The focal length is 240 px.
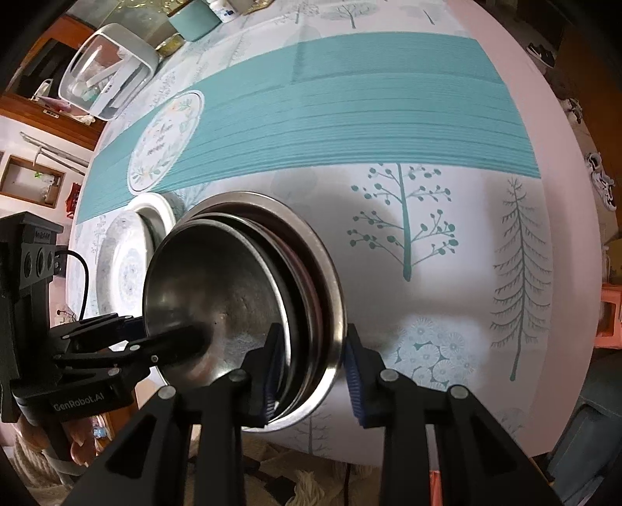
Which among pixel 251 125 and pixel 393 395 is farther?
pixel 251 125

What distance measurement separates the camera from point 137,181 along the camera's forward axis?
0.982ft

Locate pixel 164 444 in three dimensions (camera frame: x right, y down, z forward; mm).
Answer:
(-41, 49, 42)

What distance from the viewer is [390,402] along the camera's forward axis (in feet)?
0.216

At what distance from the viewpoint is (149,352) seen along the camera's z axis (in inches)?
4.10

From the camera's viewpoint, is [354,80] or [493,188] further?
[354,80]

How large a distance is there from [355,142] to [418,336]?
0.164 meters

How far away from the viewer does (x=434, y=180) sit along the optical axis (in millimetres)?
158

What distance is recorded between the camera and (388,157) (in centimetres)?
17.1

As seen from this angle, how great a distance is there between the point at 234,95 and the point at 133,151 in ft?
0.857

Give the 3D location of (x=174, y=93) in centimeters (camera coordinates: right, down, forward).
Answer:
(-26.7, -34.0, 31.0)

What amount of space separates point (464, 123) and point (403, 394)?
0.217 metres

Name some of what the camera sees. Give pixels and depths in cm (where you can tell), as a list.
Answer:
- teal box [194,19]
- tablecloth [388,116]: 17.4 cm
- clear lidded container [104,70]

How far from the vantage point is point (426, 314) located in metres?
0.151

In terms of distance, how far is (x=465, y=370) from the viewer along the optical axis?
0.445 ft

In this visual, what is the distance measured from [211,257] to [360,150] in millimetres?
145

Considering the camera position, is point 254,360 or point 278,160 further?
point 278,160

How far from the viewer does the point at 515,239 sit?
131 millimetres
